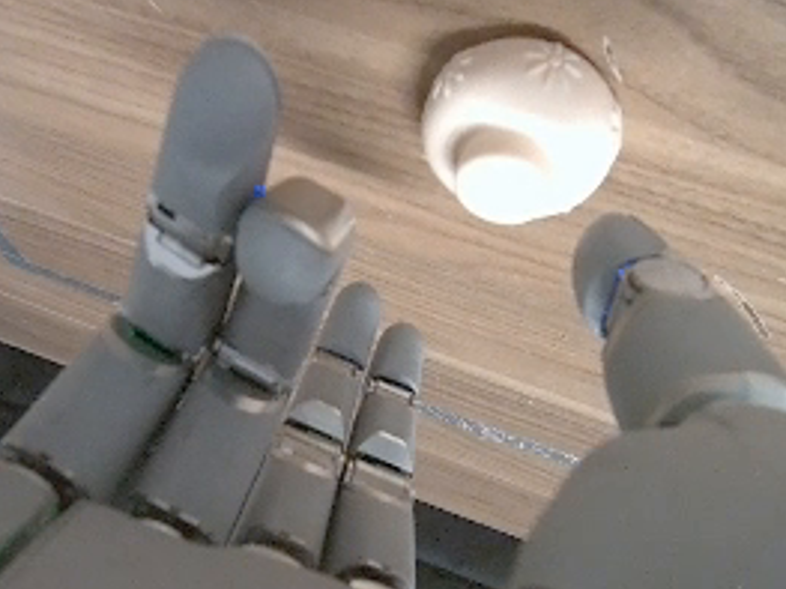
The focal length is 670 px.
1. i wonder if the cream disk at x=527, y=127 is wider than 3 centimetres
Yes.
2. Depth estimate for the cream disk at x=527, y=127, please. In cm, please. Roughly is fine. Write numbers in words.
Sixteen centimetres.
